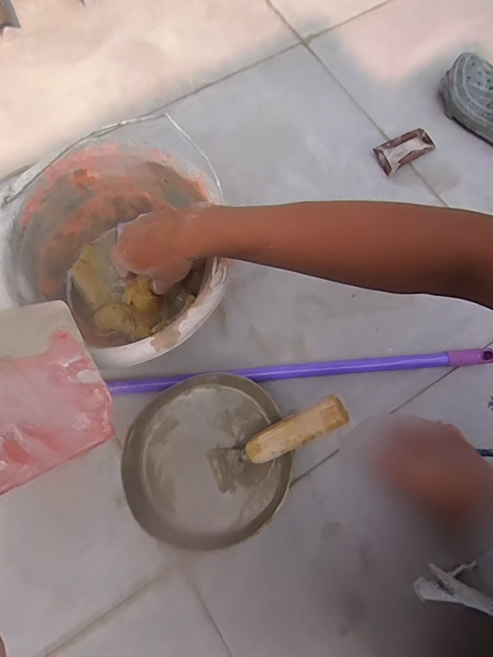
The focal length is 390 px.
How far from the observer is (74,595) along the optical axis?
444 millimetres

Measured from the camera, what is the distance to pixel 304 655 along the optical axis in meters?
0.455

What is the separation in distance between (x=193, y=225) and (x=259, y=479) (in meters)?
0.300

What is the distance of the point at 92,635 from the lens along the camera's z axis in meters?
0.436

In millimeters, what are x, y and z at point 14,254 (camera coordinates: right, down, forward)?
(-249, -80, 408)

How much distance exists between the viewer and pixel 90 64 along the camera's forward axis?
63.9 cm

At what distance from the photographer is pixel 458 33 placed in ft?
2.247

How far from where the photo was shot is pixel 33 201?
16.57 inches

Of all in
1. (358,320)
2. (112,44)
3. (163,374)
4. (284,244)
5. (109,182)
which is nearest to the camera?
(284,244)

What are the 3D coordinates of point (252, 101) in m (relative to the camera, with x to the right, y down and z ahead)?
(0.009, -0.381, 0.644)

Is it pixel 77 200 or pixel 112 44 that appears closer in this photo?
pixel 77 200

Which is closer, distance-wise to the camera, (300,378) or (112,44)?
(300,378)

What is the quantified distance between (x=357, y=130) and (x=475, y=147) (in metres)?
0.195

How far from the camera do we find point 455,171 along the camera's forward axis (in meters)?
0.615

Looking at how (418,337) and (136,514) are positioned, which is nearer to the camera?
(136,514)

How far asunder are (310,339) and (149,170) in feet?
1.012

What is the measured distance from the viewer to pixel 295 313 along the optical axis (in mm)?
566

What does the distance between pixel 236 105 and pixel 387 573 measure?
0.710 metres

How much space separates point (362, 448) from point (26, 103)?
0.747 meters

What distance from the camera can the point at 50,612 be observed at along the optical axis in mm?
437

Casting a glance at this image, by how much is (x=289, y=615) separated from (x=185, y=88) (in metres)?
0.781

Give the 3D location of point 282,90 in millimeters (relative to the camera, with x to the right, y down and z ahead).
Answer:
(60, -402, 650)

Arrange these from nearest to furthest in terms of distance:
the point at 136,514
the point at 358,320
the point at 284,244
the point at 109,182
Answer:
the point at 284,244
the point at 136,514
the point at 109,182
the point at 358,320
